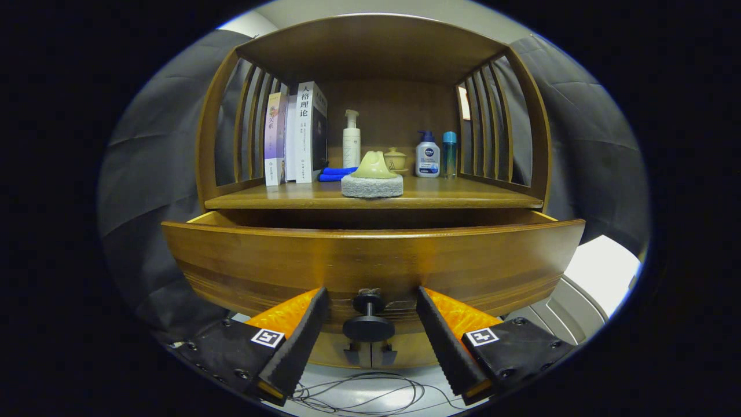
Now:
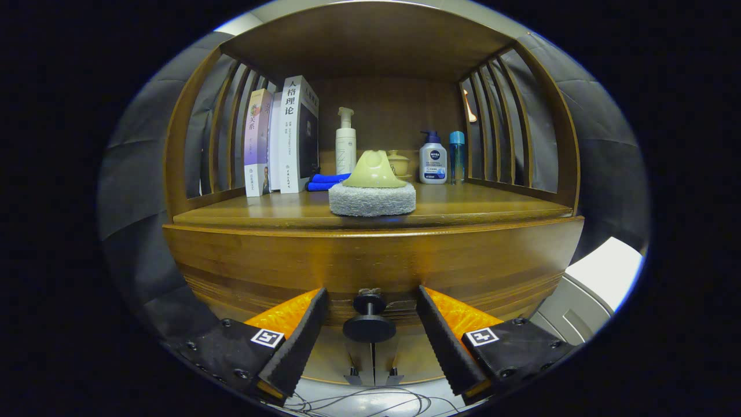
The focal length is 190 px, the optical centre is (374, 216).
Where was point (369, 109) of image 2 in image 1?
[372, 110]
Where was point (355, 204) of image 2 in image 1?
[359, 189]
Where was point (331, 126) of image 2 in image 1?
[338, 125]
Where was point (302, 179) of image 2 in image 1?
[314, 171]
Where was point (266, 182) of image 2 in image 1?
[282, 173]
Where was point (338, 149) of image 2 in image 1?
[345, 146]
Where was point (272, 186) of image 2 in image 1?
[288, 177]
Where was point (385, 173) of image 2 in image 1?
[382, 168]
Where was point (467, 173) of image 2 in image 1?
[459, 169]
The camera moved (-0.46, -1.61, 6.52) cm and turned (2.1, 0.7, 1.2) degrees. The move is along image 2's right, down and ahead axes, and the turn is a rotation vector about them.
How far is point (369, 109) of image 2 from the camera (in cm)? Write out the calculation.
In image 1: (372, 110)
Lens distortion: too large to triangulate
Estimated depth ~ 43.2 cm
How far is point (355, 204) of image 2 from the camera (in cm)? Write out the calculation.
In image 1: (359, 189)
Lens distortion: small
Without the rotation = (359, 189) rotated by (-2.1, -0.7, -1.2) degrees = (356, 196)
Parallax in y = 196 - 204 = -8 px, too small to triangulate
Estimated depth ~ 14.1 cm
